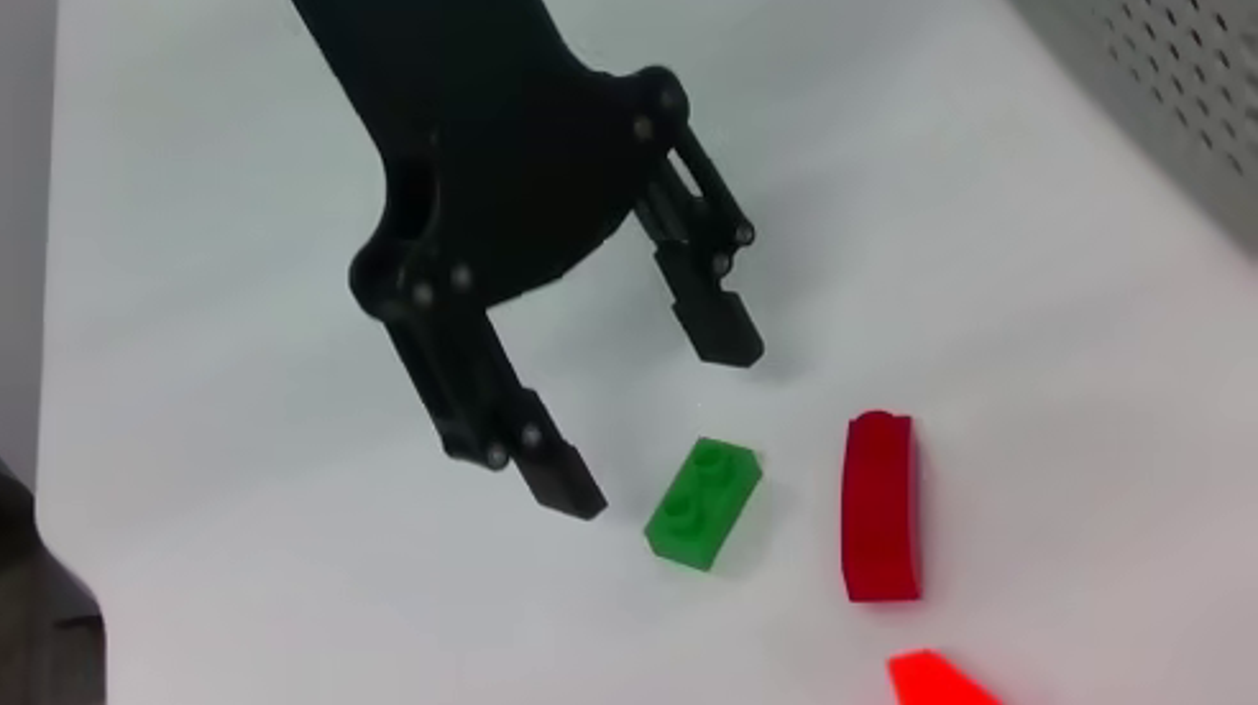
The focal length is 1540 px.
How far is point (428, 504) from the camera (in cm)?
42.7
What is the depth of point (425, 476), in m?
0.436
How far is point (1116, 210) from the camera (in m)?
0.414
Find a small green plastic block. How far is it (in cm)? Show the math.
Position in the image: (701, 496)
Endpoints: (670, 560), (736, 445)
Apparent size = √((736 - 670)² + (560 - 445)²) = 133 px
Real size ≈ 3.4 cm
Depth = focal length · real size / apparent size = 1540 · 3.4 / 133 = 39.4 cm
